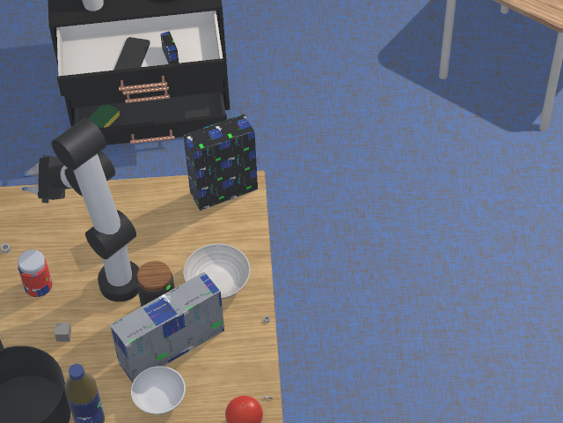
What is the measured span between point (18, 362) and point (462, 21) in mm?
2290

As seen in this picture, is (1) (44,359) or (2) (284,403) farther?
(2) (284,403)

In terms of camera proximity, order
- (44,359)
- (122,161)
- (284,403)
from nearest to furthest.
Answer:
(44,359) < (284,403) < (122,161)

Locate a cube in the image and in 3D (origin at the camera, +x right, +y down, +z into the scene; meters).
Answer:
(62, 331), at (-0.474, 0.260, 2.878)

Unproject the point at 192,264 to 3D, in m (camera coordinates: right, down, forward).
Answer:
(-0.201, 0.120, 2.990)

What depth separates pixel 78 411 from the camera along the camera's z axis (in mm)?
2687

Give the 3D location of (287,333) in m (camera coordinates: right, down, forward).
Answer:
(0.016, 0.346, 3.768)

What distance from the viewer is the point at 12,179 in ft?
13.564

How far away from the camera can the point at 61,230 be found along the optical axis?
3083 millimetres

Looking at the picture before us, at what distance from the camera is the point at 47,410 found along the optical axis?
9.151 ft

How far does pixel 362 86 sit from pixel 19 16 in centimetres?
122.0

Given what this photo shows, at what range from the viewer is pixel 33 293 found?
2.953 meters

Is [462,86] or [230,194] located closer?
[230,194]

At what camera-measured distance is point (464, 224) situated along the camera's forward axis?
3.992m

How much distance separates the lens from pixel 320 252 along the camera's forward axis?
393.9 centimetres

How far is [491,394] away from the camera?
3635 mm

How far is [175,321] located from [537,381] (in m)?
1.311

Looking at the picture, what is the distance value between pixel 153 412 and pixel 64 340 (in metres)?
0.287
